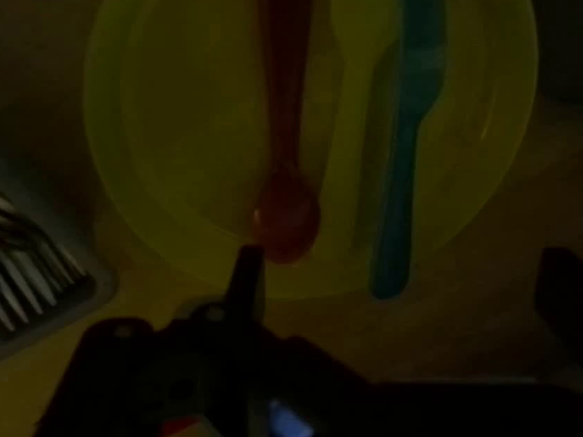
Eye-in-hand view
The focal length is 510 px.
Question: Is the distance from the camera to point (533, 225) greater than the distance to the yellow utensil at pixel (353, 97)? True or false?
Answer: True.

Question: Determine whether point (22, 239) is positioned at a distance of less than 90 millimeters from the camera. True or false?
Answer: False.

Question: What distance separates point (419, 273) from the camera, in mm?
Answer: It's roughly 302 millimeters from the lens.

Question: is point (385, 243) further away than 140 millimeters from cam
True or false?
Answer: True.

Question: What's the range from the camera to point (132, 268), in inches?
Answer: 10.1 inches, roughly.

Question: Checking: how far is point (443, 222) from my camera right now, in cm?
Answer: Around 26.1 centimeters.

